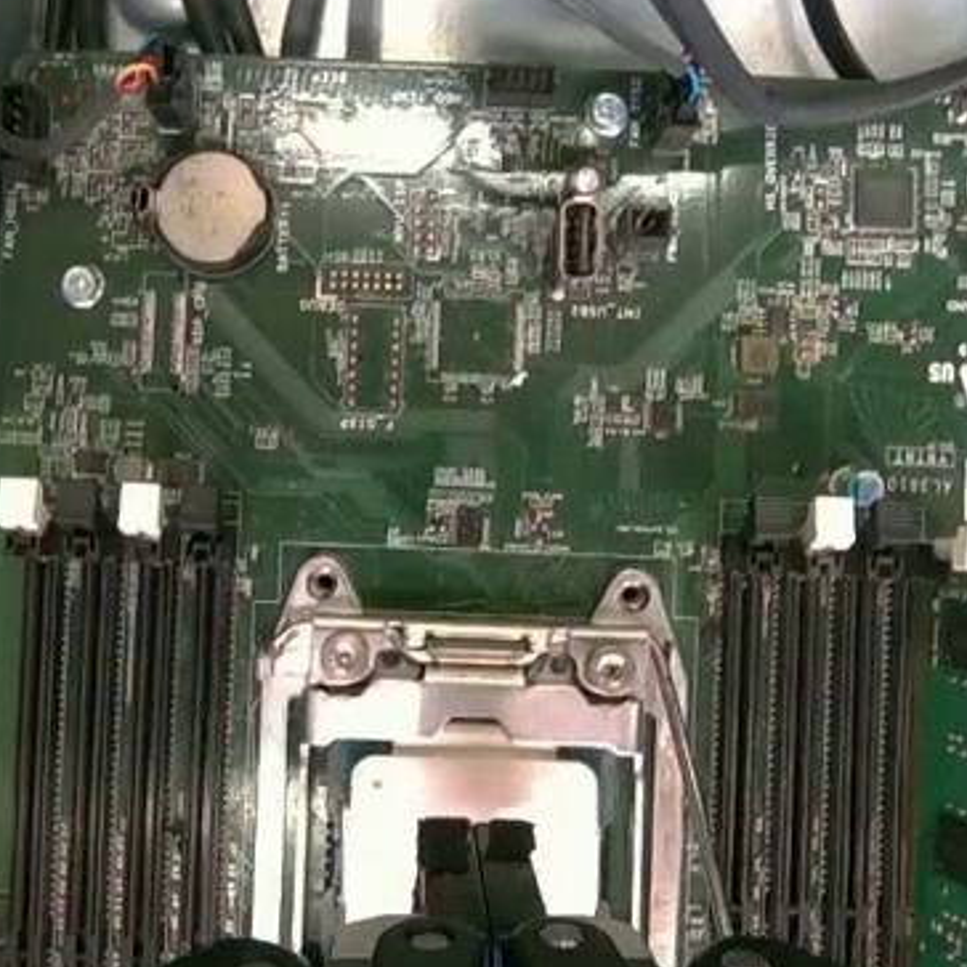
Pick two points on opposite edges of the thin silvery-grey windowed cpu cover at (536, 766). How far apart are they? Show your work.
Real size ≈ 7.8 cm
Edge pixels: (255, 754), (693, 773)
Apparent size = √((693 - 255)² + (773 - 754)²) = 438 px
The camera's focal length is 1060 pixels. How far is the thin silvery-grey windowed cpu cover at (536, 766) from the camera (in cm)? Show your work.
Distance = focal length × real size / apparent size = 1060 × 7.8 / 438 = 18.9 cm
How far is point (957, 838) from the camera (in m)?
0.171
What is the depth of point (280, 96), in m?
0.194
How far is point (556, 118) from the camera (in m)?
0.193
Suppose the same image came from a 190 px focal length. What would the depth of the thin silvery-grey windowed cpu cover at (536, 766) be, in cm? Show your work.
Distance = focal length × real size / apparent size = 190 × 7.8 / 438 = 3.4 cm
